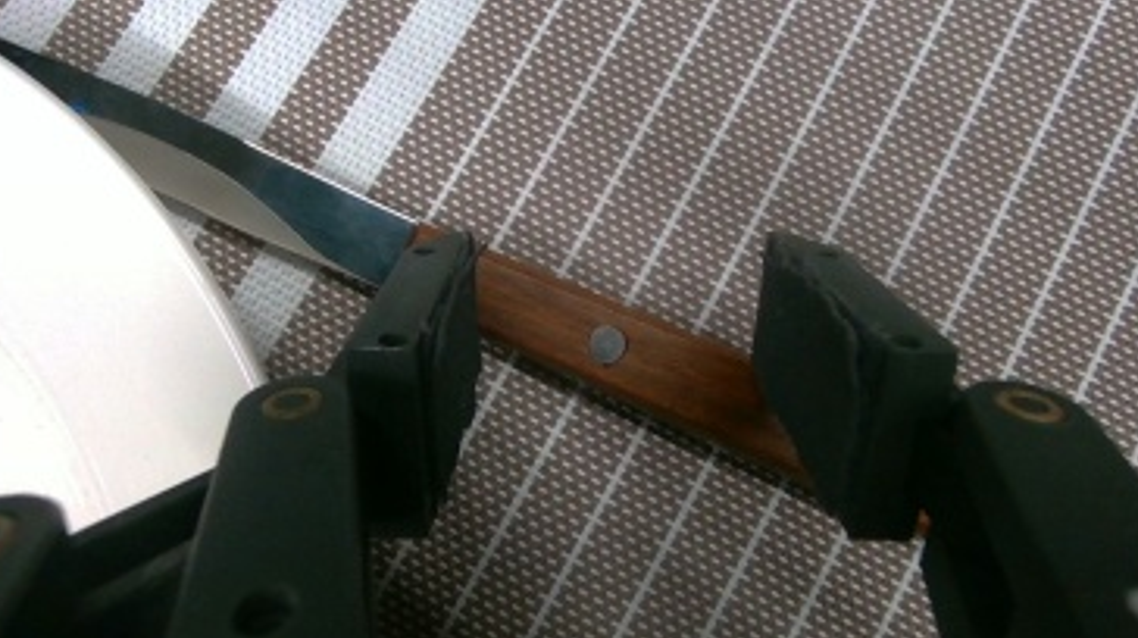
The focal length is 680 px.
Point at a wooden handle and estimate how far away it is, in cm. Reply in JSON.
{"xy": [679, 373], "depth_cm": 10.9}
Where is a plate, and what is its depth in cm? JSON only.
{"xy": [79, 358], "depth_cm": 8.9}
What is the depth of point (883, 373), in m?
0.068
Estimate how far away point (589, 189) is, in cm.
12.3
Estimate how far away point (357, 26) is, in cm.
12.7
